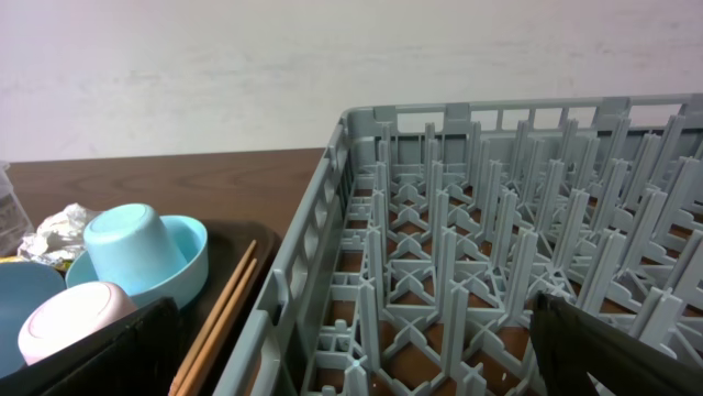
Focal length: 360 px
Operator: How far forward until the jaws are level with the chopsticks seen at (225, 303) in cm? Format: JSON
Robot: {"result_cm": 17.7}
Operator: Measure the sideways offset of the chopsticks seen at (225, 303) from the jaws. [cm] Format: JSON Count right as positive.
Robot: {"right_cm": -11.1}
